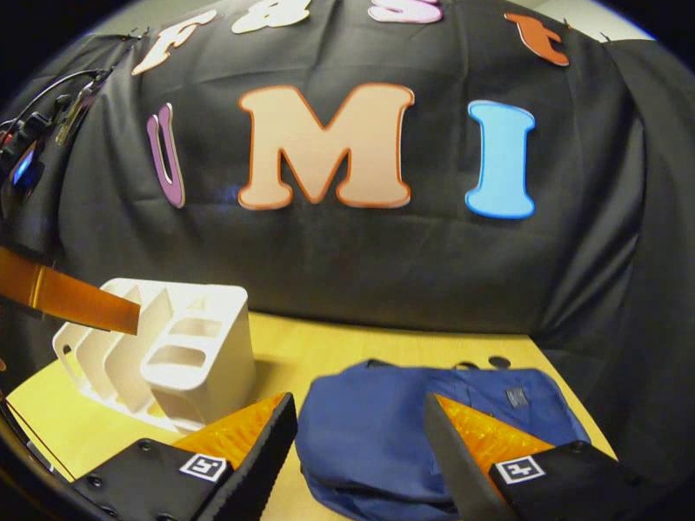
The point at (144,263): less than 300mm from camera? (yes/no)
No
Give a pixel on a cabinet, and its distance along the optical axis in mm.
Not in frame
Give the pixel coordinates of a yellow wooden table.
(298,341)
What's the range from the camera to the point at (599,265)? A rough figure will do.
514mm
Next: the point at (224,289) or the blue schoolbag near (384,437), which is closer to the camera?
The blue schoolbag near (384,437)
